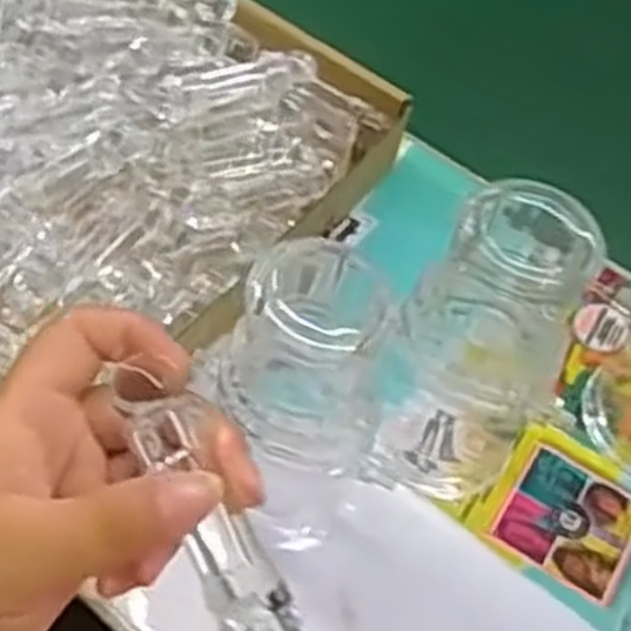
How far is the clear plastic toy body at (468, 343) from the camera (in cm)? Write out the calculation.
Edges: (544, 183), (422, 498)
Physical span ≈ 14.8 cm
Span in the image = √((544 − 422)² + (498 − 183)²) = 338 px
Focal length ≈ 1000 px
Depth = focal length × physical span / span in the image = 1000 × 14.8 / 338 = 43.8 cm
